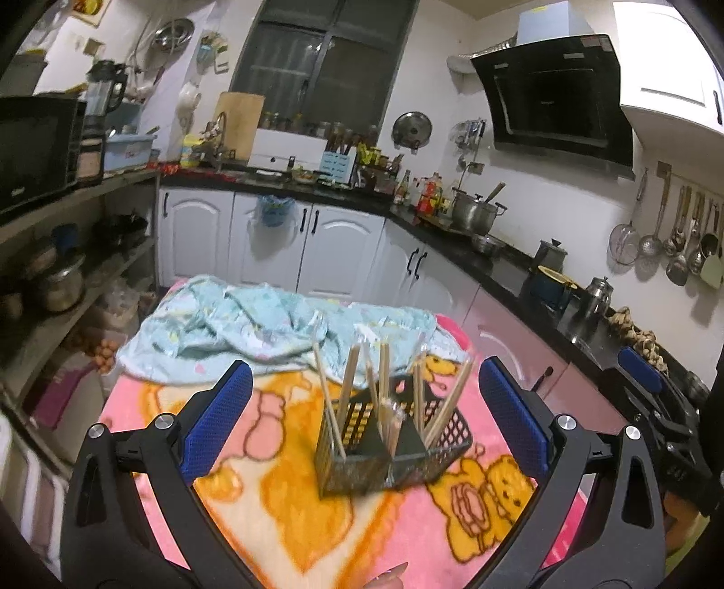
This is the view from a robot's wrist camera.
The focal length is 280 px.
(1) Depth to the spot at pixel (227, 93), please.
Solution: roughly 134.8cm
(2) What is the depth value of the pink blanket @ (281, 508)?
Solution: roughly 25.0cm
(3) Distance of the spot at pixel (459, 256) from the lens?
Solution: roughly 90.5cm
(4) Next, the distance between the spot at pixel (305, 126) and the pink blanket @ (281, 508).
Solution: roughly 201.8cm
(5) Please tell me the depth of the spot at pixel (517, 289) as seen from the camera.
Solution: roughly 72.6cm
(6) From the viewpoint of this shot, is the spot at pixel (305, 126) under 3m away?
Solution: yes
